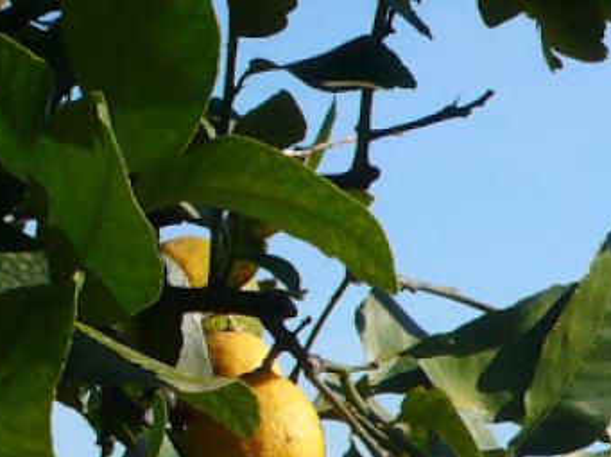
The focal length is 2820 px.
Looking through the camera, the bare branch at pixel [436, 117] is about 131.1 cm away.
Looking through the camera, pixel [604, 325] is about 123.4 cm away.
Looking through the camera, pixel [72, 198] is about 99.0 cm away.
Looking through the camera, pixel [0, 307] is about 95.9 cm away.
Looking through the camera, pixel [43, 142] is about 98.2 cm away.
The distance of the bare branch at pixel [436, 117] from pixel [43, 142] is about 35.4 cm.
